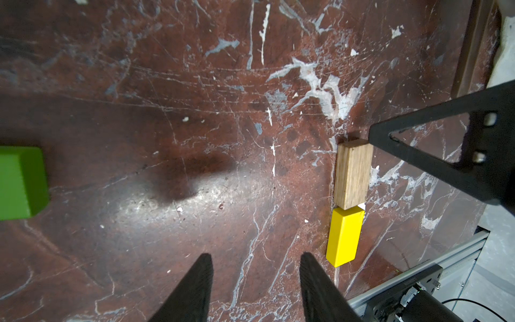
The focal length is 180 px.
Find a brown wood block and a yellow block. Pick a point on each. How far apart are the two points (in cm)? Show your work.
Brown wood block: at (355, 151), depth ≈ 15.7 cm
Yellow block: at (347, 219), depth ≈ 18.0 cm
Difference across the image ≈ 6.3 cm
Depth difference = 18.0 − 15.7 = 2.3 cm
Total distance = √(difference across the image² + depth difference²) = √(6.3² + 2.3²) = 6.7 cm
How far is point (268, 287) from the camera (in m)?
0.19
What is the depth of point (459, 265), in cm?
41.0
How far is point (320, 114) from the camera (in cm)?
15.0
